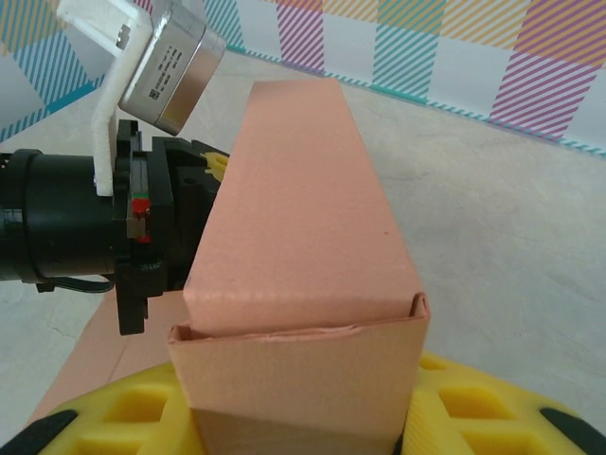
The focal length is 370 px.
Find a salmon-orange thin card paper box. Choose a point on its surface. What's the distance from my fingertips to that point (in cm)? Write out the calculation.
Where the fingertips would meet: pixel (304, 369), depth ≈ 9.3 cm
Salmon-orange thin card paper box: pixel (295, 353), depth ≈ 5.6 cm
Ahead = object depth - fingertip depth = 5.6 - 9.3 = -3.7 cm
Right of the fingertips ≈ -0.2 cm
Down from the fingertips ≈ -1.6 cm
Distance = sqrt(ahead^2 + right^2 + down^2) = sqrt((-3.7)^2 + (-0.2)^2 + (-1.6)^2) = 4.0 cm
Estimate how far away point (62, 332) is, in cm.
32.9
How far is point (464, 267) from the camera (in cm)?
33.7
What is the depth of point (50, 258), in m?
0.153
